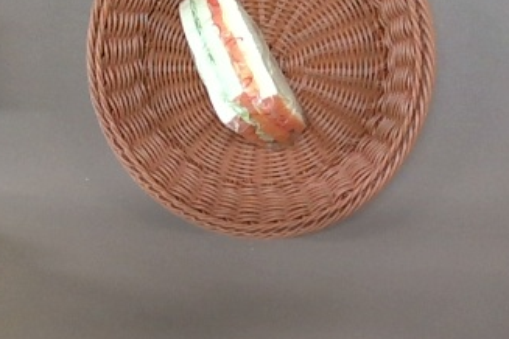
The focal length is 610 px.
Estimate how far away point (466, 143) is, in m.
0.56
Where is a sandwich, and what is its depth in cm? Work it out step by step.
Position in the image: (235, 58)
Edges: (202, 82), (267, 46)
Size in pixels = √((267 - 202)² + (82 - 46)²) = 74 px
Actual size ≈ 6.0 cm
Distance from the camera = focal length × actual size / size in pixels = 610 × 6.0 / 74 = 49.5 cm
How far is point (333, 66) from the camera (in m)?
0.54
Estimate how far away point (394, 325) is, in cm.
62.2
